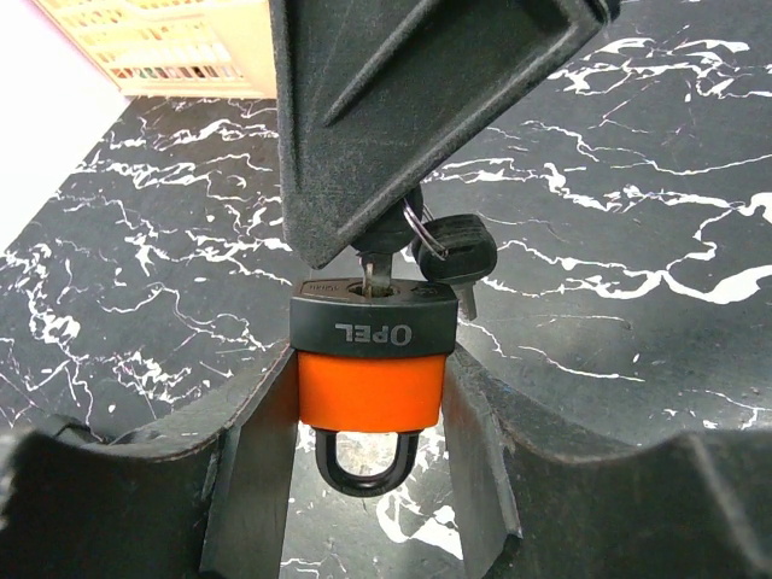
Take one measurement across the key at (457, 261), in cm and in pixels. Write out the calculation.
Actual size ≈ 2.0 cm
Endpoints: (438, 281), (488, 232)
Size in the image = √((488 - 438)² + (281 - 232)²) = 70 px
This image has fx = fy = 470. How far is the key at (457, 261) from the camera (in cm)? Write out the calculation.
Distance = focal length × actual size / size in the image = 470 × 2.0 / 70 = 13.4 cm
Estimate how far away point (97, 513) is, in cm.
4.5
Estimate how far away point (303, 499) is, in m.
0.228
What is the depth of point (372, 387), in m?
0.128
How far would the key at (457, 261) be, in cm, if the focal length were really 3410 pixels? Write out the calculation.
Distance = focal length × actual size / size in the image = 3410 × 2.0 / 70 = 97.4 cm
